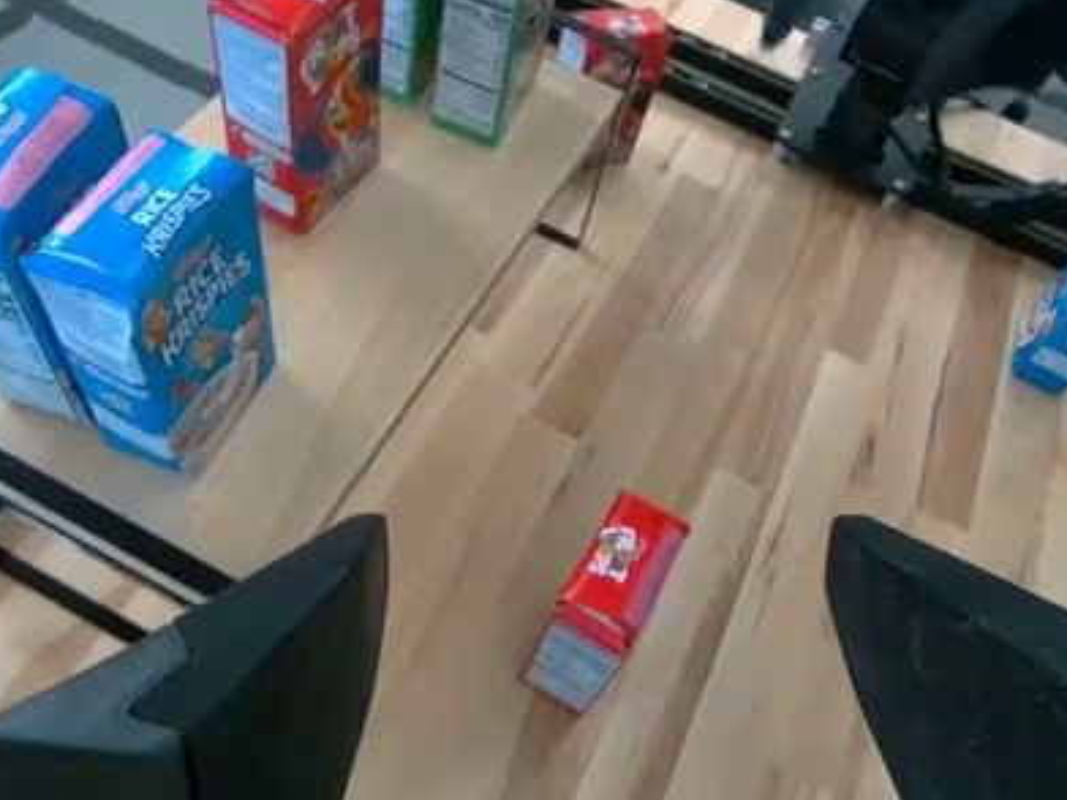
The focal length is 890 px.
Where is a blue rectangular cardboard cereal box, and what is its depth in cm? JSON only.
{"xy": [148, 273], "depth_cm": 28.4}
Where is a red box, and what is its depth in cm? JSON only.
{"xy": [300, 14], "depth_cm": 36.4}
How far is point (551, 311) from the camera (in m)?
0.650
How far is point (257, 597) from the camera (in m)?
0.080
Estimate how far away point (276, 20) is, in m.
0.359
